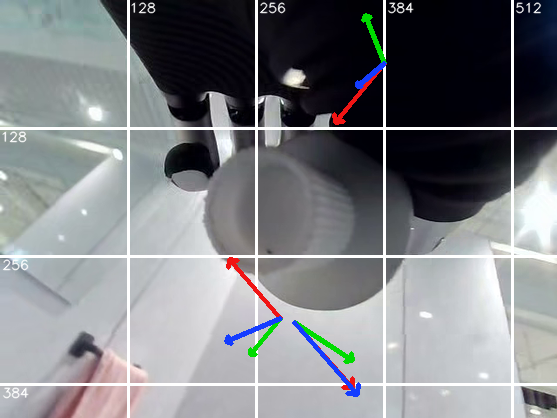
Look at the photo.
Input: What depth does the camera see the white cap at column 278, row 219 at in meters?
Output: 0.06m, roughly.
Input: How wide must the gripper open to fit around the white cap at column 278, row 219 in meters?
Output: I'd say 0.06m.
